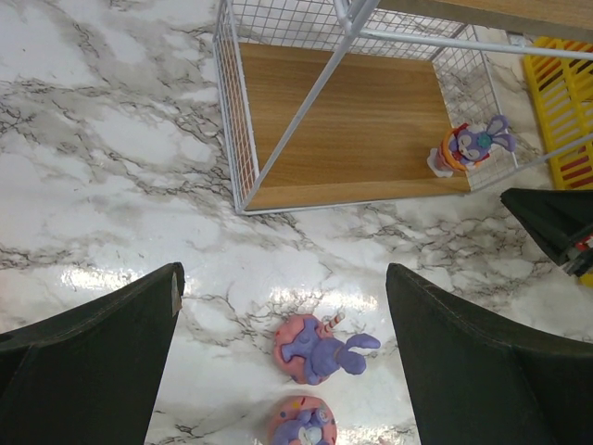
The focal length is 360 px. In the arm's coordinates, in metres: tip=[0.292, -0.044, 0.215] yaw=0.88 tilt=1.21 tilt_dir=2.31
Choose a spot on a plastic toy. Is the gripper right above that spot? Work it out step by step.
Plastic toy: pixel (303, 421)
Where the gripper would land: (217, 311)
Offset right in the picture ≈ 0.071 m
Offset up in the picture ≈ -0.089 m
Picture right, in the arm's axes = (cos(yaw), sin(yaw)) = (cos(0.88), sin(0.88)) = (0.637, 0.771)
Picture up, in the arm's axes = (-sin(yaw), cos(yaw)) = (-0.771, 0.637)
Move = offset right × picture right + offset up × picture up = 0.071 × (0.637, 0.771) + (-0.089) × (-0.771, 0.637) = (0.114, -0.002) m
Target = tip + move = (0.292, -0.044) + (0.114, -0.002) = (0.406, -0.046) m
Distance to move = √(0.114² + (-0.002)²) = 0.114 m
Lined up (within 0.02 m)? 0.114 ≥ 0.02, so no
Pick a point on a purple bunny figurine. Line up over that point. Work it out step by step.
Purple bunny figurine: pixel (473, 144)
Where the gripper would land: (217, 311)
Offset right in the picture ≈ 0.243 m
Offset up in the picture ≈ 0.171 m
Picture right, in the arm's axes = (cos(yaw), sin(yaw)) = (cos(0.88), sin(0.88)) = (0.637, 0.771)
Picture up, in the arm's axes = (-sin(yaw), cos(yaw)) = (-0.771, 0.637)
Move = offset right × picture right + offset up × picture up = 0.243 × (0.637, 0.771) + 0.171 × (-0.771, 0.637) = (0.023, 0.296) m
Target = tip + move = (0.292, -0.044) + (0.023, 0.296) = (0.315, 0.252) m
Distance to move = √(0.023² + 0.296²) = 0.297 m
Already lined up (within 0.02 m)? 0.297 ≥ 0.02, so no
